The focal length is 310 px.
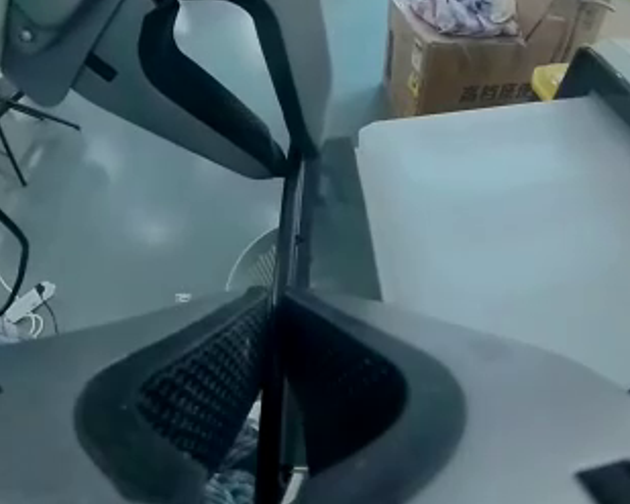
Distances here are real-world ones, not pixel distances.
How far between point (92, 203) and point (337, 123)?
120.0 cm

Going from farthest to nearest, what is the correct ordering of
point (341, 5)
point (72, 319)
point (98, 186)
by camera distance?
point (341, 5) → point (98, 186) → point (72, 319)

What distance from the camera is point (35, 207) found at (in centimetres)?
117.7

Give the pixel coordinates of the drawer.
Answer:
(518,211)

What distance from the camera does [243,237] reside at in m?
1.102

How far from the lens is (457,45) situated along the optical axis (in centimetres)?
78.4

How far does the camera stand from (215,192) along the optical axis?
1.178 m

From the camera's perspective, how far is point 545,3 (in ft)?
2.208

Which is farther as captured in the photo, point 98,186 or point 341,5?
point 341,5

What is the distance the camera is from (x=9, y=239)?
1.097 meters

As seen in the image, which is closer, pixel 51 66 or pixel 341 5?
pixel 51 66

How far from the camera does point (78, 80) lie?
3.33 inches

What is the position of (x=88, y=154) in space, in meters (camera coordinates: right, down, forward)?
(-1.177, -0.433, 1.299)

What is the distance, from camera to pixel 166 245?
109.6 centimetres

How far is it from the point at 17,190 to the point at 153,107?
1.895 meters

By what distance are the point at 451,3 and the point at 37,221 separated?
194.4 cm

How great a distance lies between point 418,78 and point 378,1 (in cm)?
183.3

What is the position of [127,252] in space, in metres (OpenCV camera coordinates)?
(-0.709, 0.037, 1.086)
